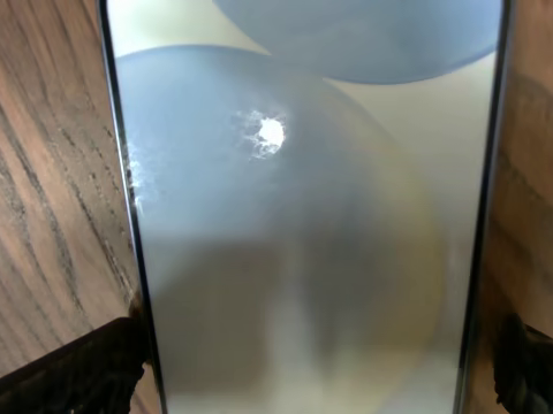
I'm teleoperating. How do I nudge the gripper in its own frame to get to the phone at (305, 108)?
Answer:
Left by 0.3cm, up by 5.7cm and forward by 0.8cm.
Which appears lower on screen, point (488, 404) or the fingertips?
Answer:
Point (488, 404).
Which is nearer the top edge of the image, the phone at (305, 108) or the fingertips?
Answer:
The phone at (305, 108).
